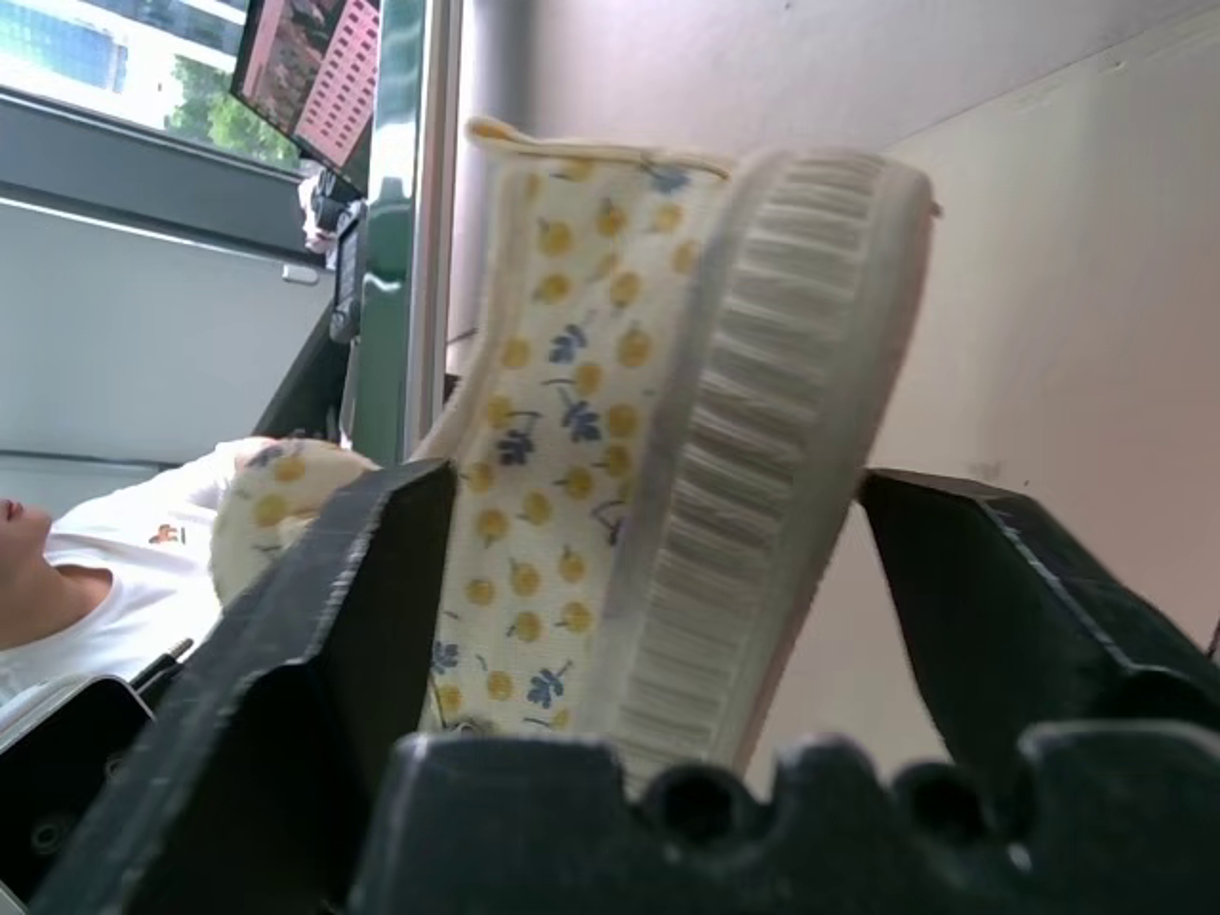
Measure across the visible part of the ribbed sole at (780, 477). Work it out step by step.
Physical size ≈ 2.6 cm
Opposite edges: (653, 438), (851, 499)
Size in pixels = √((851 − 653)² + (499 − 438)²) = 207 px
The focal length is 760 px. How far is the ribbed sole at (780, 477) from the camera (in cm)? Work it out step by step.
Distance = focal length × physical size / size in pixels = 760 × 2.6 / 207 = 9.5 cm
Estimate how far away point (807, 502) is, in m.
0.091
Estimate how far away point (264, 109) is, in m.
0.763
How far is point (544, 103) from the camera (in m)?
0.412
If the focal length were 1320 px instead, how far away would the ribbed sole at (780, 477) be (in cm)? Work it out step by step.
Distance = focal length × physical size / size in pixels = 1320 × 2.6 / 207 = 16.6 cm
